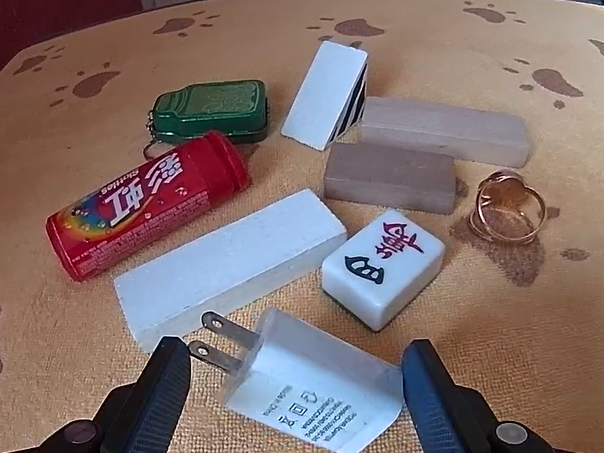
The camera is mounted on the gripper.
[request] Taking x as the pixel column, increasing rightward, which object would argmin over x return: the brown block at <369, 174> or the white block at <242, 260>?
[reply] the white block
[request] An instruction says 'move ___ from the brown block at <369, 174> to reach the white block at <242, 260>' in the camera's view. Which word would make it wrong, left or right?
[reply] right
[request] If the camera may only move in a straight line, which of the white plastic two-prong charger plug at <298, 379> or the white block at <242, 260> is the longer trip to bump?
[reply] the white block
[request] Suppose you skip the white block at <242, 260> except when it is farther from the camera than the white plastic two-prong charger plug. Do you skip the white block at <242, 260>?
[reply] no
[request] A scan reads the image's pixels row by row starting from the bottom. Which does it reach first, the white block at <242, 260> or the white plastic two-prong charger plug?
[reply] the white plastic two-prong charger plug
